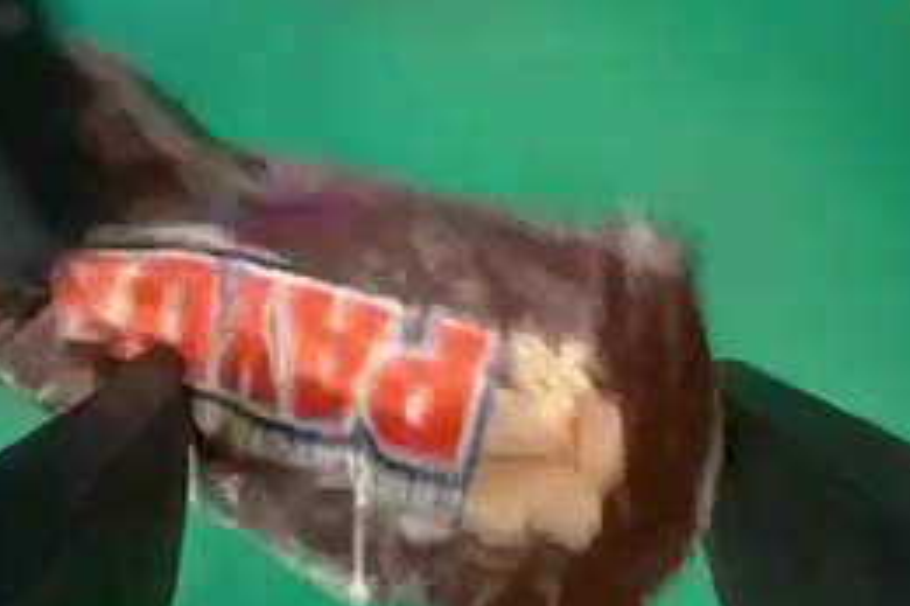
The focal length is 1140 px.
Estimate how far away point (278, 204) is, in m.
0.11
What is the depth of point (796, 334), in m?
0.26
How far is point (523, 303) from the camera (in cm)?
9.7
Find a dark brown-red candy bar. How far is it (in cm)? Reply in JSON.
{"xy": [442, 348], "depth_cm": 9.6}
